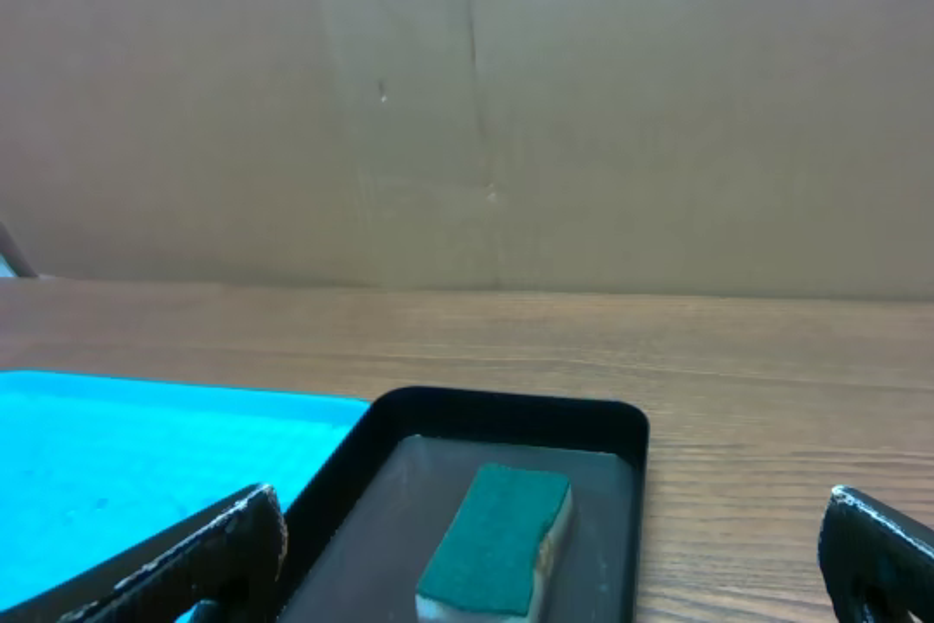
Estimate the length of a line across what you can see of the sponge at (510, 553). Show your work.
True span ≈ 5.6 cm
Edges: (447, 534), (552, 567)
Apparent span = √((552 - 447)² + (567 - 534)²) = 110 px
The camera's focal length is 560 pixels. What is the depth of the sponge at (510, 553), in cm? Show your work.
Distance = focal length × true span / apparent span = 560 × 5.6 / 110 = 28.5 cm
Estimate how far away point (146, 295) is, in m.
0.699
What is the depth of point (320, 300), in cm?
66.0
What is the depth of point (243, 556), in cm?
8.4
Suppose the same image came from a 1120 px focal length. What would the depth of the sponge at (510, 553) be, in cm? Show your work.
Distance = focal length × true span / apparent span = 1120 × 5.6 / 110 = 57.0 cm
